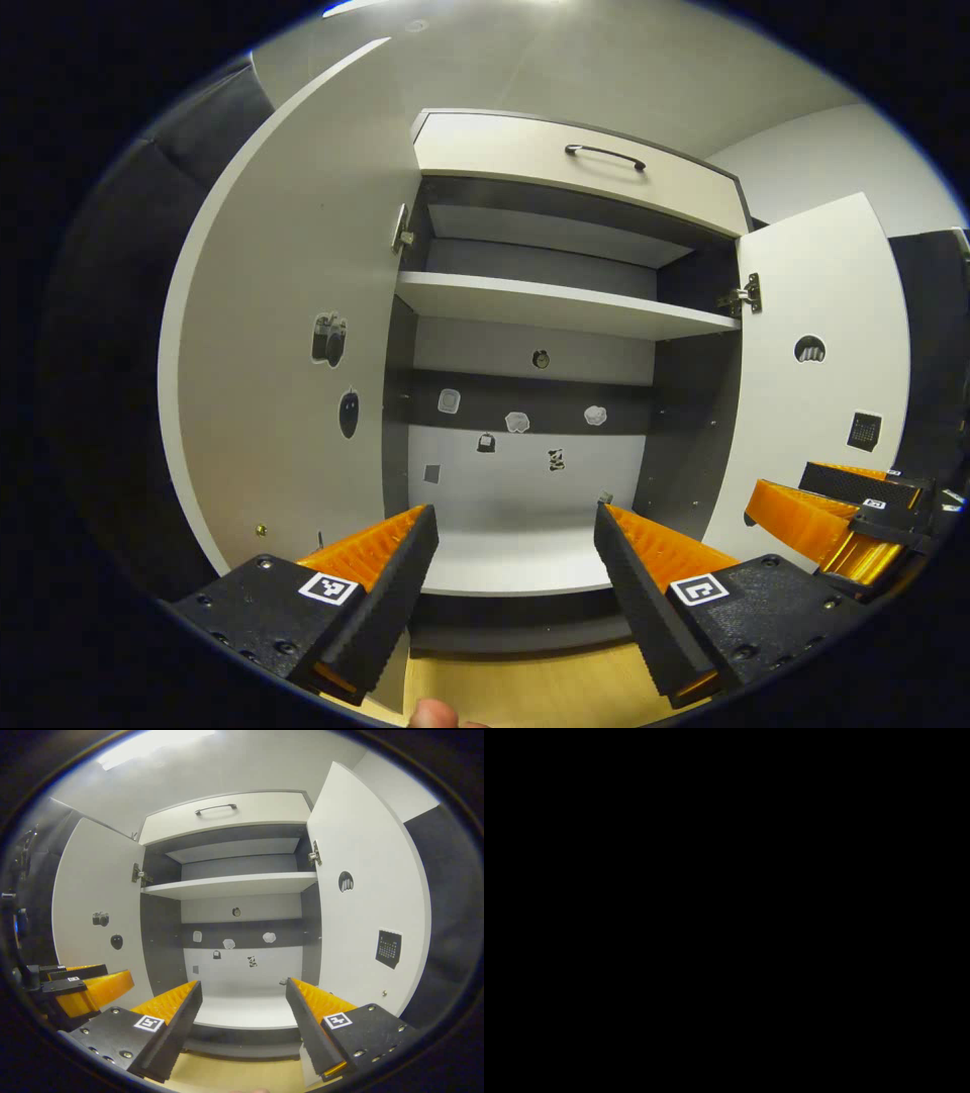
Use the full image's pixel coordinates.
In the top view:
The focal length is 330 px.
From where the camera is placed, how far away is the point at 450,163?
0.980ft

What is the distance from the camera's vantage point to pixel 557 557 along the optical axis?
43.9 centimetres

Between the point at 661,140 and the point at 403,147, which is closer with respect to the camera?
the point at 403,147

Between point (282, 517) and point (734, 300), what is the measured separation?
20.77 inches

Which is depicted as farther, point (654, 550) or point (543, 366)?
point (543, 366)

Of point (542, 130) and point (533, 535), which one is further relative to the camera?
point (533, 535)

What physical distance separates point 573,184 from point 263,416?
1.244ft

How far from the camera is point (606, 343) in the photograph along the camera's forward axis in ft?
1.962

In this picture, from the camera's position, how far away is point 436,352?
22.95 inches

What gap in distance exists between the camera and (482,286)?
1.077 ft

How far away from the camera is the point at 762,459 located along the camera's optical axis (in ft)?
0.864

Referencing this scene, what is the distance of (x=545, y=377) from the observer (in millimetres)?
594

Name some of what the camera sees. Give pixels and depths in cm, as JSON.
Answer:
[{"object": "open shoe cabinet", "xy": [528, 403], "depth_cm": 59.1}]

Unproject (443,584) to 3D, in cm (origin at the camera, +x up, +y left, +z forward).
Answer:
(-38.0, 7.5, 38.5)

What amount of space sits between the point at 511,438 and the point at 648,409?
0.290 metres

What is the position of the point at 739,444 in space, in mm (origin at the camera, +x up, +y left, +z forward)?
(-120, -331, 314)

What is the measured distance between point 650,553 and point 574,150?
0.439 m

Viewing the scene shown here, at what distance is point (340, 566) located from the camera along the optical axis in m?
0.078
